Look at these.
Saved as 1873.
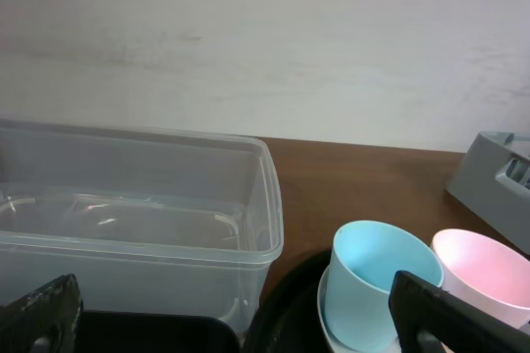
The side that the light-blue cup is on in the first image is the right.
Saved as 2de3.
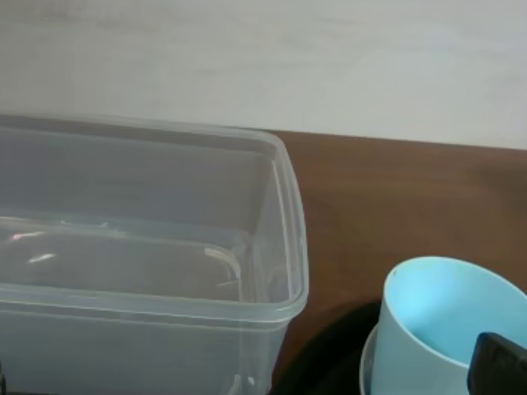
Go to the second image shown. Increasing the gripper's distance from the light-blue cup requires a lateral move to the left.
